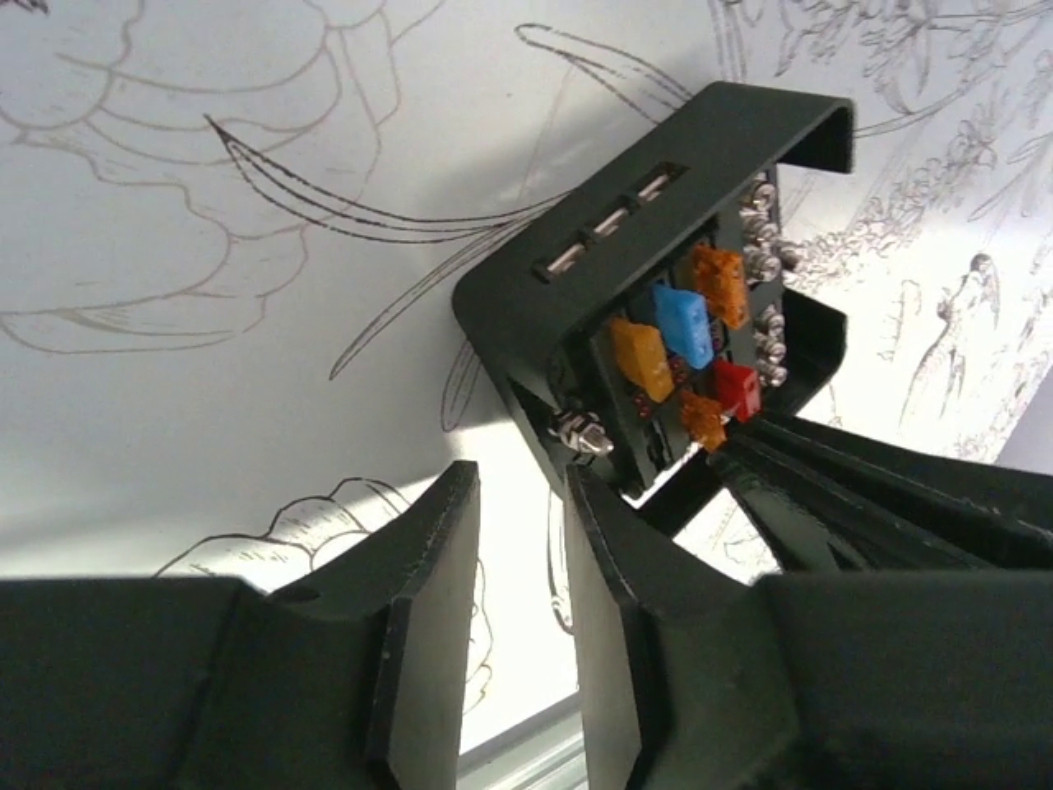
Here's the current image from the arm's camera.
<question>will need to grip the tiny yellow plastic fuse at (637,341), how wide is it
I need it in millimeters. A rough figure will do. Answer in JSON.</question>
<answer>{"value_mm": 10}</answer>
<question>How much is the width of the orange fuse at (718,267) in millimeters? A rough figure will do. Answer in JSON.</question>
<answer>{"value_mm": 10}</answer>
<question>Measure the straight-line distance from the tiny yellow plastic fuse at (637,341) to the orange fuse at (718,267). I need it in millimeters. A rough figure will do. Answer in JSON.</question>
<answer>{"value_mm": 24}</answer>
